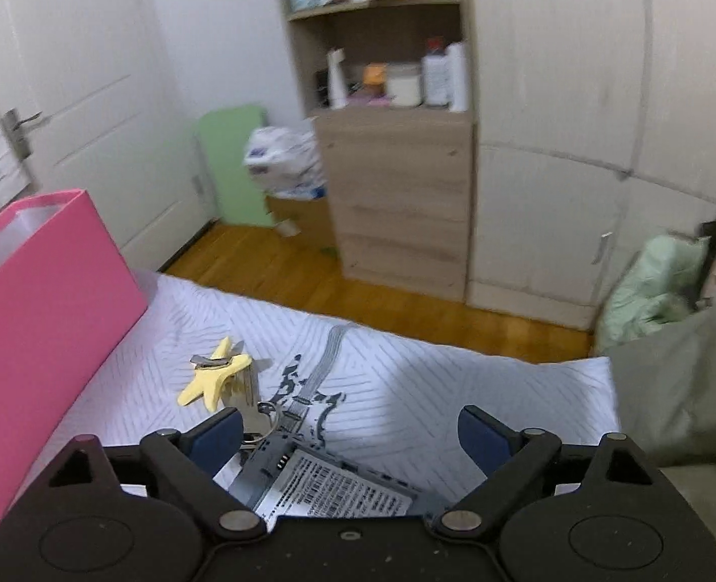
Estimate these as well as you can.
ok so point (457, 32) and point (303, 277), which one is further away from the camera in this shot Point (303, 277) is the more distant one.
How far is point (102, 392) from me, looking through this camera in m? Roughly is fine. Its depth is about 0.2 metres.
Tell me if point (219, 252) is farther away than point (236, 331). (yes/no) yes
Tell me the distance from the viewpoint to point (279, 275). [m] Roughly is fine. It's roughly 1.4 metres from the lens.
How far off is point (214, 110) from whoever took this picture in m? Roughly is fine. Looks like 1.5 metres.
